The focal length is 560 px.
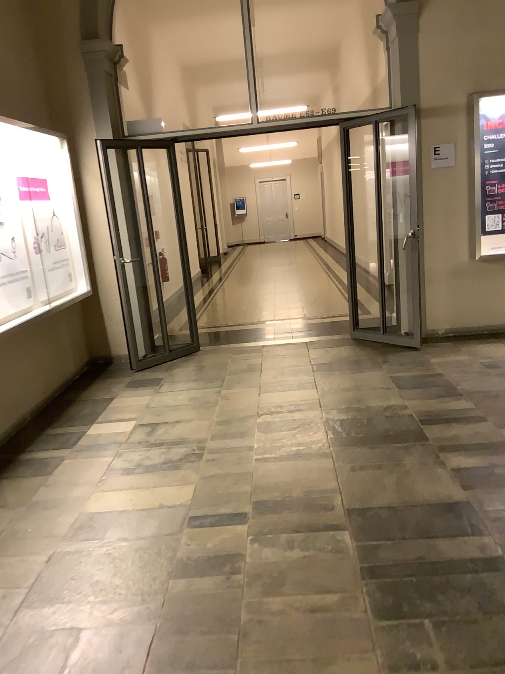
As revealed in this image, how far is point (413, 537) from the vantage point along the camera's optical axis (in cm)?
239

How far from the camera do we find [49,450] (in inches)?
144

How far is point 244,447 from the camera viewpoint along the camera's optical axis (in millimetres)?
3443

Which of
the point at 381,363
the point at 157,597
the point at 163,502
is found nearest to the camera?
the point at 157,597

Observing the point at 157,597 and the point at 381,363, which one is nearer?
the point at 157,597

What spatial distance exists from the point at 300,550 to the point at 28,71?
448 centimetres

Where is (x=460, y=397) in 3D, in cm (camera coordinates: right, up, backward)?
(145, -47, -388)

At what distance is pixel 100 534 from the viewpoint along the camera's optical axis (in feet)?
8.69

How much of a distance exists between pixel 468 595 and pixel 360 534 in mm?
526

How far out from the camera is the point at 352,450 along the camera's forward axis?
128 inches

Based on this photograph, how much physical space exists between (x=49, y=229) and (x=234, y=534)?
128 inches

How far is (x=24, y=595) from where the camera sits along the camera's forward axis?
7.43 ft

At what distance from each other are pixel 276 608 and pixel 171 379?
304cm

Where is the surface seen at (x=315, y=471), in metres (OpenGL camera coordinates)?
(0.35, -0.77, -3.05)

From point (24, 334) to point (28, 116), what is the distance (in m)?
1.89

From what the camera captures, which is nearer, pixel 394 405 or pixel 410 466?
pixel 410 466

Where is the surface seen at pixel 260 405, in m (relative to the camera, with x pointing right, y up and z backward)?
(0.07, -0.56, -4.11)

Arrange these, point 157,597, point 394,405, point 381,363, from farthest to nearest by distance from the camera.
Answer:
point 381,363
point 394,405
point 157,597

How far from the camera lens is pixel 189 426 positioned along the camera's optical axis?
12.7 feet

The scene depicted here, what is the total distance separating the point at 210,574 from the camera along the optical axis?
7.49ft

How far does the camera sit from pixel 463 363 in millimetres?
4582

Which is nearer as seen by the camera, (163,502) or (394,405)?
(163,502)

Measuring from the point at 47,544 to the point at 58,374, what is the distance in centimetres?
240
